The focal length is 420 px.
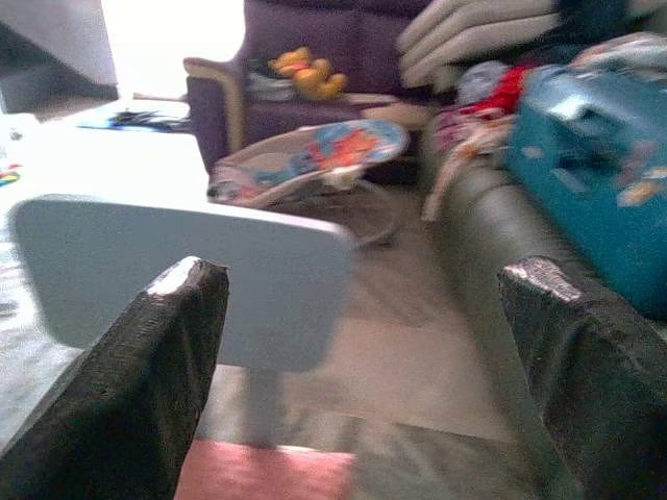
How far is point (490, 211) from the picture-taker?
989 mm

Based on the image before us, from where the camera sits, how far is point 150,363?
0.062 metres

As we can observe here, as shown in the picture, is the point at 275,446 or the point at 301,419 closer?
the point at 275,446

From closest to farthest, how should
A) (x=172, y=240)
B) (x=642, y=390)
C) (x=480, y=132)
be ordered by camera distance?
(x=642, y=390) → (x=172, y=240) → (x=480, y=132)

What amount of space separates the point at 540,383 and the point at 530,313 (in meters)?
0.014

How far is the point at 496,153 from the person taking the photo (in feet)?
3.645

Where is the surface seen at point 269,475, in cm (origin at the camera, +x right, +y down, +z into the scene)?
(-7.5, 27.0, 49.4)

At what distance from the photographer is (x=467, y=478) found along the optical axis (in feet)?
2.835

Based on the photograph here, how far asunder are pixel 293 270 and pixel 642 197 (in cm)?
53.6

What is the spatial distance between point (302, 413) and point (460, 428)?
0.356 meters

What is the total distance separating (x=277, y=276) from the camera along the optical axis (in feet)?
1.473

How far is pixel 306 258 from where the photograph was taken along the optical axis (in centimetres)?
44.2

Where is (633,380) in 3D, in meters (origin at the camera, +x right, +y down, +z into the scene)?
(0.043, 0.020, 0.061)

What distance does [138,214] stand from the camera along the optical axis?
433 mm

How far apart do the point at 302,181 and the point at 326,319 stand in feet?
2.926

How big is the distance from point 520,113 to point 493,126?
0.174m

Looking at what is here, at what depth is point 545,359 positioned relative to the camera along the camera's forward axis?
0.082 meters

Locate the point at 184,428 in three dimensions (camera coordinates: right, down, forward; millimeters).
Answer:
(-27, 33, 76)

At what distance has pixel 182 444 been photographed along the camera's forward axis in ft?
0.248

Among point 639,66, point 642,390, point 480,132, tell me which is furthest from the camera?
point 480,132

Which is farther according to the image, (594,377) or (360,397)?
(360,397)

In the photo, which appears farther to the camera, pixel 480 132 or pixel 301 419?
pixel 480 132

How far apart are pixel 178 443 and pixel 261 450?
1.654ft
